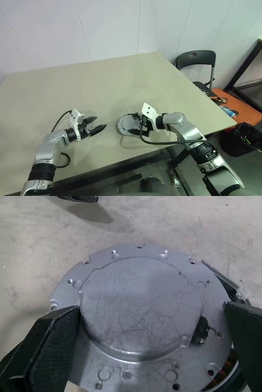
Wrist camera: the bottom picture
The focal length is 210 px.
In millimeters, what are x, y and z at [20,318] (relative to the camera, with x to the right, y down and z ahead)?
(-70, 16, 133)

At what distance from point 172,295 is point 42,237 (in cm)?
13.0

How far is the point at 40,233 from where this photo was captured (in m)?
0.177

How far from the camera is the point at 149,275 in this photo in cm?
10.7

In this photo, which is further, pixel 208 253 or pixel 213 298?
pixel 208 253

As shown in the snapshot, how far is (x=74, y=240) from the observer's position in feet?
0.569

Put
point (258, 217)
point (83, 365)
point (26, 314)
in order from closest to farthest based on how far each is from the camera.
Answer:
point (83, 365), point (26, 314), point (258, 217)

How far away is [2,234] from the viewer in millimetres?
175

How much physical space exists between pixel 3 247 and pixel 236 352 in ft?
0.579

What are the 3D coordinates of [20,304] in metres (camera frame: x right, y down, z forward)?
(-0.073, 0.007, 0.139)

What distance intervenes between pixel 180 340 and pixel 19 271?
127mm

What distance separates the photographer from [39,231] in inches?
7.02

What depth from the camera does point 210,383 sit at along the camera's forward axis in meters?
0.086

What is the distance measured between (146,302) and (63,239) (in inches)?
4.39

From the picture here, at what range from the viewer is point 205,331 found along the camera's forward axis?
92 mm

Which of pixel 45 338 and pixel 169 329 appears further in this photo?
pixel 169 329

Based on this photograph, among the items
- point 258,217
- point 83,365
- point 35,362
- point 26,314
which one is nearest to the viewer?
point 35,362

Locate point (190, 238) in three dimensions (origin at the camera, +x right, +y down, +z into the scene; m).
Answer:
(0.052, -0.048, 0.182)

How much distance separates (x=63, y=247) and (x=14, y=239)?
43 mm

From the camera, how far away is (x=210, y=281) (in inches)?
4.27

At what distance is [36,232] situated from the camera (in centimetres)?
17.7

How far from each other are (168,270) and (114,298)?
0.033 m
